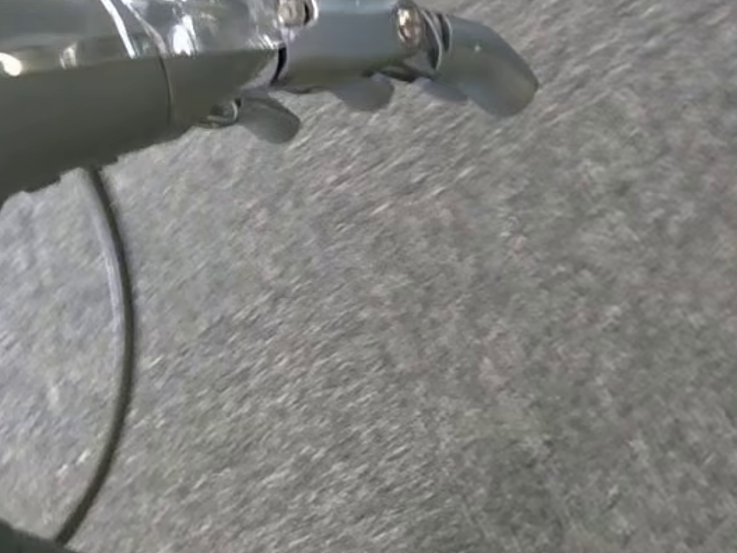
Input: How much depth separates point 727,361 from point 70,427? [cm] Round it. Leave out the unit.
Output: 12
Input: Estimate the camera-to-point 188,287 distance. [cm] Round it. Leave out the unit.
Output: 74
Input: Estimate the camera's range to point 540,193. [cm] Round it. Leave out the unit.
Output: 68
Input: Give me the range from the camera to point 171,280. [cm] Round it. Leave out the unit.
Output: 74
